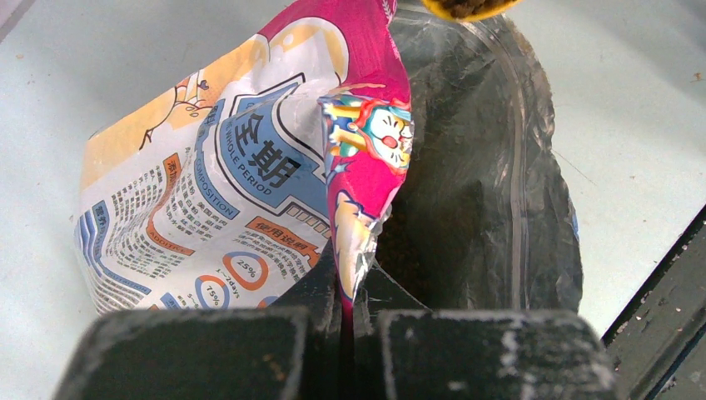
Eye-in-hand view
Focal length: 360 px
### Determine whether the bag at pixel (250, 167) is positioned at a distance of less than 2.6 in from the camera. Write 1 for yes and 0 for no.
0

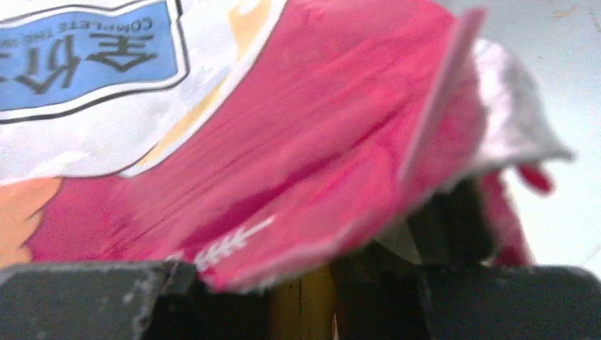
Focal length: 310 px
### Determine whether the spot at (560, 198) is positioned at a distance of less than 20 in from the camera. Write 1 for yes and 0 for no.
1

